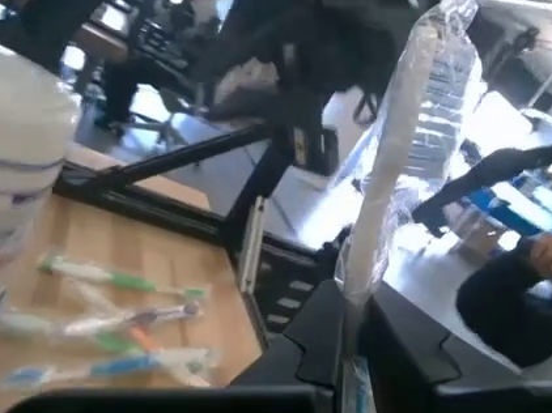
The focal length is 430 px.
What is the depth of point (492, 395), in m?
0.04
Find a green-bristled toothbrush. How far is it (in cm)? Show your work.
Position in the image: (56, 264)
Edges: (41, 260), (204, 297)
Size in the image = √((204 - 41)² + (297 - 260)²) = 167 px
True size ≈ 18.7 cm
Distance = focal length · true size / size in the image = 430 · 18.7 / 167 = 48.1 cm
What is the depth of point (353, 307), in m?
0.09
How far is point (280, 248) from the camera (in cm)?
76.8
